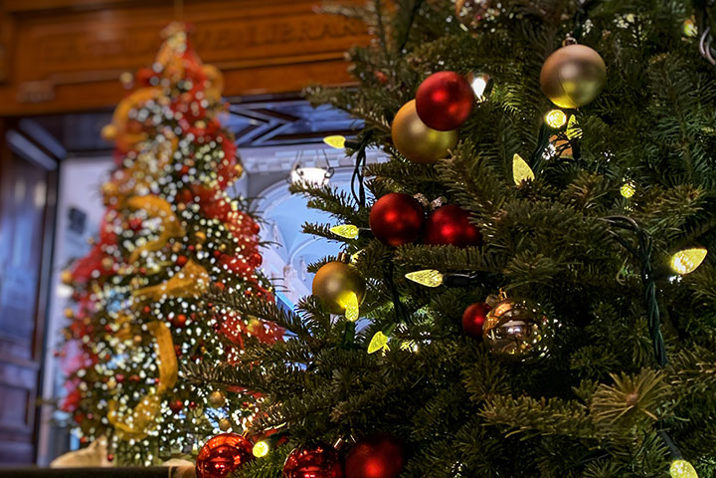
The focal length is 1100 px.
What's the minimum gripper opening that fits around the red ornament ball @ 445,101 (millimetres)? around 69 mm
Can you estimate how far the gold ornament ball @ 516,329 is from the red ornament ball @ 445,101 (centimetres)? around 31 cm
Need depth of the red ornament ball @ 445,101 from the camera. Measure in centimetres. around 134 cm
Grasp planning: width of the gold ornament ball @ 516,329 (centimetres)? around 7 cm
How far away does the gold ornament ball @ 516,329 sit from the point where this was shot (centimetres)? around 120 cm
